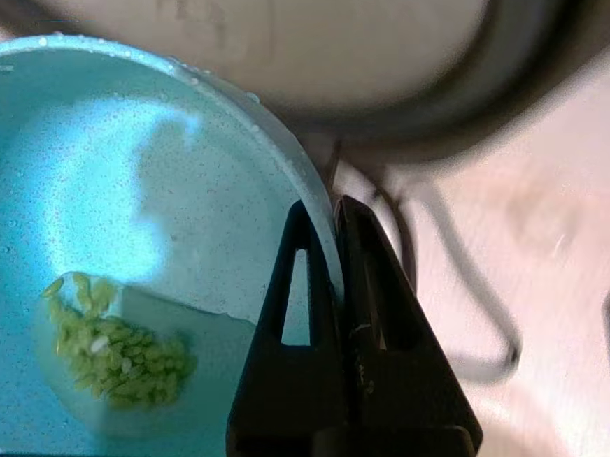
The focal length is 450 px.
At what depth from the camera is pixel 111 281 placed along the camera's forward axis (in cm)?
15.3

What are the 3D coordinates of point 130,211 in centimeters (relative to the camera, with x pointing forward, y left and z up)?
(14.5, 5.7, 0.6)

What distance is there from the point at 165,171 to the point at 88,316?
57 millimetres

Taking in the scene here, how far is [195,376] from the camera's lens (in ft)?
0.507

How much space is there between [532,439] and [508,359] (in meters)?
0.073

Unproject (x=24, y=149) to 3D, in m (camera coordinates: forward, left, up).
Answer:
(0.128, 0.082, 0.023)

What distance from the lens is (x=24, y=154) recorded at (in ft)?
0.421

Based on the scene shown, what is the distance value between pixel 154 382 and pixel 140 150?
7.8 centimetres

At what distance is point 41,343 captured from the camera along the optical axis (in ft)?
0.476

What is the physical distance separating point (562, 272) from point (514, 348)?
4.21 inches

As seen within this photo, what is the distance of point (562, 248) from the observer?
503 mm

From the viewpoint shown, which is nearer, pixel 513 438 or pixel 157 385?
pixel 157 385

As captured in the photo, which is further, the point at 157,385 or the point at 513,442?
the point at 513,442

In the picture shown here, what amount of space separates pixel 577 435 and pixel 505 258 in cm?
18.1

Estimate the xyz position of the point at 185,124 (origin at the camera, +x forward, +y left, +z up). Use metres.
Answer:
(0.133, 0.036, 0.031)

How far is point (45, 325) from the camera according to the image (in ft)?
0.478

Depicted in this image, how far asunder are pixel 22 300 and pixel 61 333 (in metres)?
0.017

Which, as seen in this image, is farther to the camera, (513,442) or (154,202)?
(513,442)

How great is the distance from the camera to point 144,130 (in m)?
0.133

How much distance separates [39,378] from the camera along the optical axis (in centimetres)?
14.3

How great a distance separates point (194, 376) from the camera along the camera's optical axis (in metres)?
0.155
